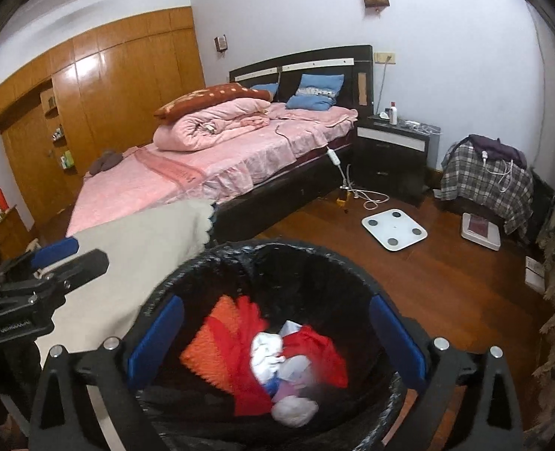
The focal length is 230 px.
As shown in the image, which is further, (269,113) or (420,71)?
(269,113)

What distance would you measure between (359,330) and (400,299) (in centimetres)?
62.7

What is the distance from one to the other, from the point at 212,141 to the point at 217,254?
3.448 ft

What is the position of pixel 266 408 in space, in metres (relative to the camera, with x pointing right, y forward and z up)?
(-0.015, 0.239, -0.250)

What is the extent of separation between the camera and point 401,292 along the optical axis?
784mm

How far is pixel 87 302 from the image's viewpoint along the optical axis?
1.031 feet

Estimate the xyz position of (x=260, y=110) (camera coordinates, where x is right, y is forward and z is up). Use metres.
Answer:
(-0.110, 1.376, 0.762)

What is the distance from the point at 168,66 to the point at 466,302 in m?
4.04

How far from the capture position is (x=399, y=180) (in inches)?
49.02

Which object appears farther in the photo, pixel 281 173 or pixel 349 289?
pixel 281 173

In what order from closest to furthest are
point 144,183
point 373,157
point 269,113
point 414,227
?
1. point 144,183
2. point 414,227
3. point 373,157
4. point 269,113

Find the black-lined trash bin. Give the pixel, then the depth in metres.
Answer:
(217, 257), 0.329 metres

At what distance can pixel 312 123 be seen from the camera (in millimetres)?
1345

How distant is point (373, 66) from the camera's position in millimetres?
1252

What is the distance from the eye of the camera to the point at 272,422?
0.22 meters

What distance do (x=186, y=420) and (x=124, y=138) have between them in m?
3.48

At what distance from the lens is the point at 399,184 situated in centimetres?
125.5

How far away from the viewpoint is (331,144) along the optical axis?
1380 mm

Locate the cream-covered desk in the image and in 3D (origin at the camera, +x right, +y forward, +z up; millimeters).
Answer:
(134, 242), at (-328, 452, -37)
